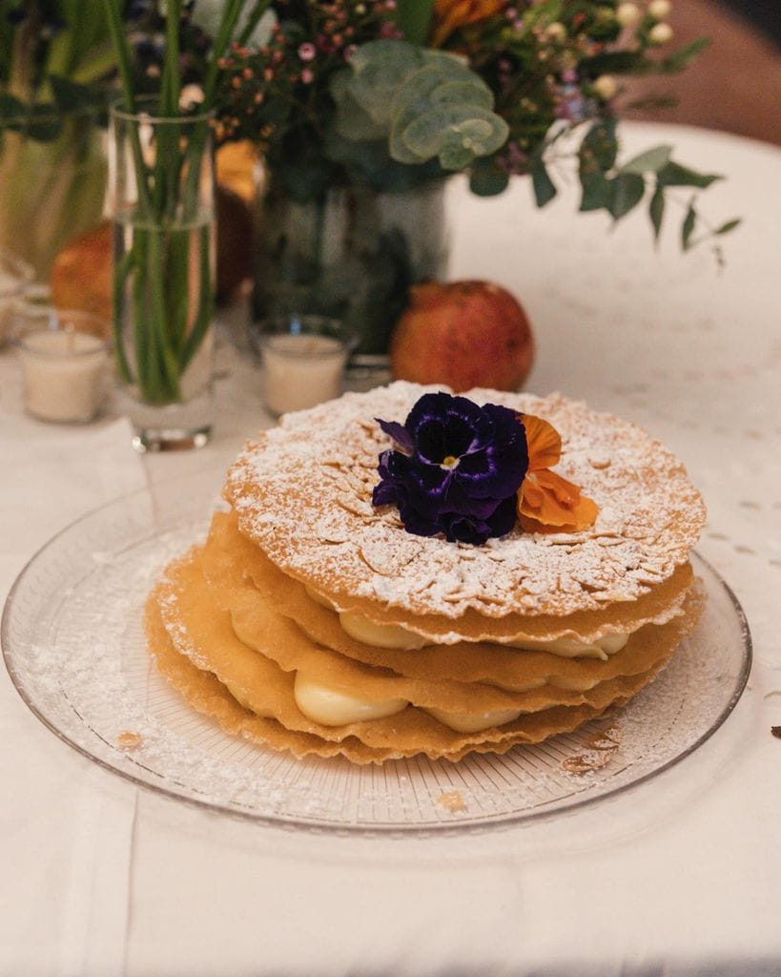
Q: In this image, is the glass vase at (x=162, y=275) over 170 centimetres away from the camera? Format: JSON
A: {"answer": false}
Q: Which is the far one, the glass candle holder at (x=64, y=365) or pixel (x=730, y=838)? Format: JSON
A: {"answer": "glass candle holder at (x=64, y=365)"}
Q: I'd like the distance from the camera to the edible flower garnish at (x=454, y=469). In centimeters, please. Format: JSON
A: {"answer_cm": 79.9}
Q: Tell me how far into the scene the layered pastry cake at (x=432, y=574) sits, measured from the camera. In centimeters, please. Format: JSON
A: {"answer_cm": 76.5}
Q: Tell me if pixel (x=509, y=464) is farther away than pixel (x=353, y=88). Format: JSON
A: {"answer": false}
